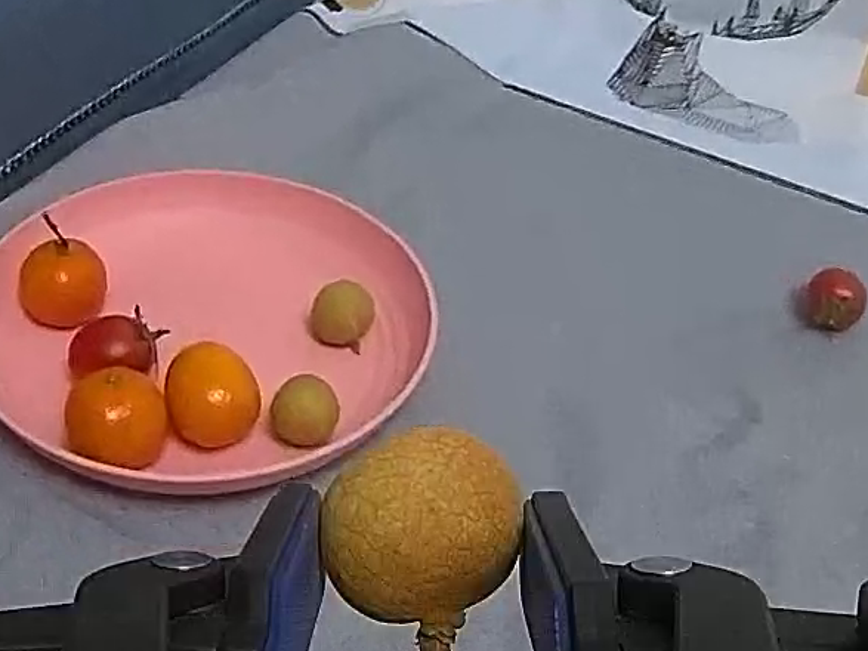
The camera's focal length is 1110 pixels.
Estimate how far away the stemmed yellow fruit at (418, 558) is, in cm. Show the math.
Real size: about 2.6 cm
Edge pixels: (367, 615), (507, 463)
Apparent size = sqrt((507 - 367)^2 + (615 - 463)^2) = 207 px
Distance = focal length * real size / apparent size = 1110 * 2.6 / 207 = 13.9 cm
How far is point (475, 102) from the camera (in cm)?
65.7
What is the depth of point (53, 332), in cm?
45.5
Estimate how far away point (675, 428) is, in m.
0.455
